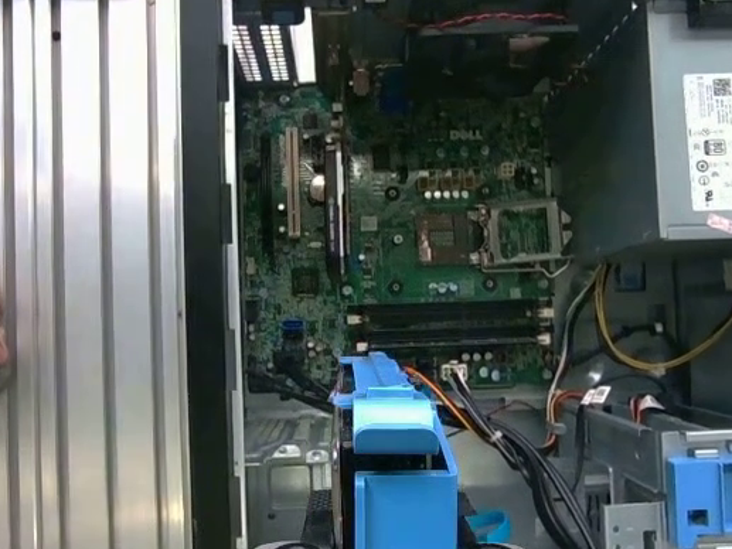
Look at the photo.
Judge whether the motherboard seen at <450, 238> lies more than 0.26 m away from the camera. yep
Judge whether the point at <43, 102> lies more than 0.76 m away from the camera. nope
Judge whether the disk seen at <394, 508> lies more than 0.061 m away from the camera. yep
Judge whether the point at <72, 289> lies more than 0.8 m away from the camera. nope
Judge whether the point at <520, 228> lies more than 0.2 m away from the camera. yep
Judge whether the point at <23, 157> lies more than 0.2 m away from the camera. yep
